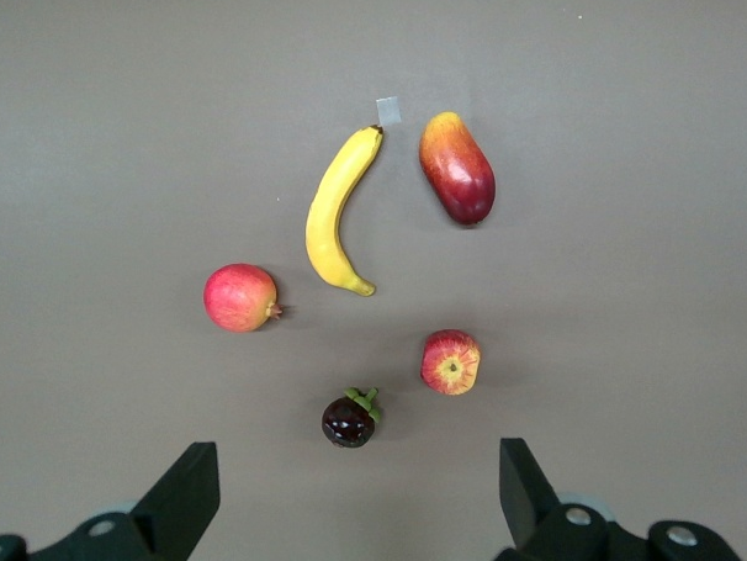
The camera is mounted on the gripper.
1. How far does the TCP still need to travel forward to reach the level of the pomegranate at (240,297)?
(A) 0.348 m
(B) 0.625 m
A
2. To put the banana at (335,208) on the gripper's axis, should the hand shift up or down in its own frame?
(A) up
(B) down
A
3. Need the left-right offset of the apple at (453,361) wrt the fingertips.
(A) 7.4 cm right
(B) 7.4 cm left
A
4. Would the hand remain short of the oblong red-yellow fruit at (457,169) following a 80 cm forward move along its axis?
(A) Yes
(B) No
B
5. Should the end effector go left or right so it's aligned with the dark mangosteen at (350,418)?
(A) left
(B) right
A
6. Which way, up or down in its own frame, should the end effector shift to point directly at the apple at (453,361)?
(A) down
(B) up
A
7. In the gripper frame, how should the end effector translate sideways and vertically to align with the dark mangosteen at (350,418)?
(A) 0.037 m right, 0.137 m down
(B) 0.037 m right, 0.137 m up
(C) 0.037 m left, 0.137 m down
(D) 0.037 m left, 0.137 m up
C
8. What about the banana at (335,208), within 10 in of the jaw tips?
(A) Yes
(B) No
B
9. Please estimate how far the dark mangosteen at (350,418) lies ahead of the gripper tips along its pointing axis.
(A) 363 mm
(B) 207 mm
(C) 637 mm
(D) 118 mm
A
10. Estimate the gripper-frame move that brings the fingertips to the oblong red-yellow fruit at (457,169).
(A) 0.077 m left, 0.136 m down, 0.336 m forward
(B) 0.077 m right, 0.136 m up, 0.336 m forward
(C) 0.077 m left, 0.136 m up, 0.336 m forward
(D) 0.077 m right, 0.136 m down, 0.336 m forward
B
